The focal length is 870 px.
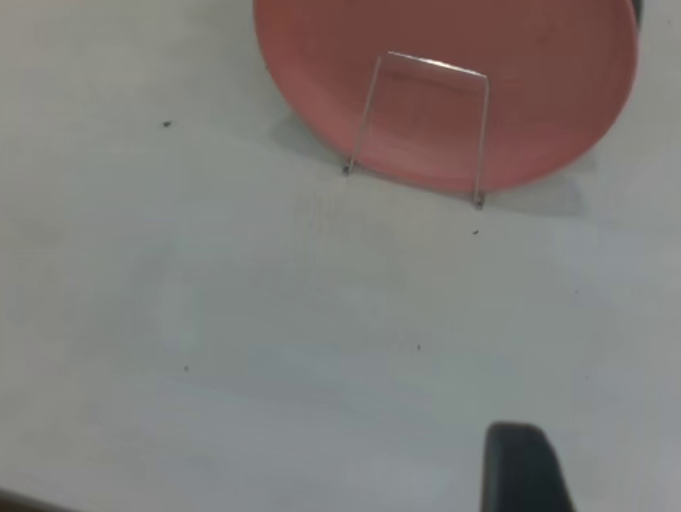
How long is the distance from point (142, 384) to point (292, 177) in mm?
160

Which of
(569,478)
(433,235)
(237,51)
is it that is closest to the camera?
(569,478)

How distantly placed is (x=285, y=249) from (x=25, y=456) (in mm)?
179

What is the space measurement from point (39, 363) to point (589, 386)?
0.296 meters

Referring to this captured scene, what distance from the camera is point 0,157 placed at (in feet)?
1.775

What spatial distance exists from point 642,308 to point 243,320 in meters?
0.227

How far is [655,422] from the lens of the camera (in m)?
0.464

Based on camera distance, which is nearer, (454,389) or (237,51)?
(454,389)

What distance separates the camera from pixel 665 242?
20.75 inches

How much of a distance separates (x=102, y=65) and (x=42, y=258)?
0.153m

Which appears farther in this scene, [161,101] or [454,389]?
[161,101]

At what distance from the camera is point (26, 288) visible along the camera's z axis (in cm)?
49.2

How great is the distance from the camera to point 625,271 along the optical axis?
514 millimetres

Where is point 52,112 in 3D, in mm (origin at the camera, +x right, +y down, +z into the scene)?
(-184, -91, 562)

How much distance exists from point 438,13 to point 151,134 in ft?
0.646

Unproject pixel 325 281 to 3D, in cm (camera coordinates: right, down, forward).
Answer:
(-0.9, 1.5, 50.2)

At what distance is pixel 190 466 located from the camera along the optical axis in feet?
1.444

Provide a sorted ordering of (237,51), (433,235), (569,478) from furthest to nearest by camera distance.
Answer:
1. (237,51)
2. (433,235)
3. (569,478)

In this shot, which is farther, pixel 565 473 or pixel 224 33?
pixel 224 33

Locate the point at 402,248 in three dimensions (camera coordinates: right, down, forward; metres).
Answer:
(0.037, -0.005, 0.517)

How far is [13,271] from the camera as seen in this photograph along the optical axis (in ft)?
1.632

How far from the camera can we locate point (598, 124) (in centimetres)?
47.3

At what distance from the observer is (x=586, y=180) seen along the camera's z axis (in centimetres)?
55.0
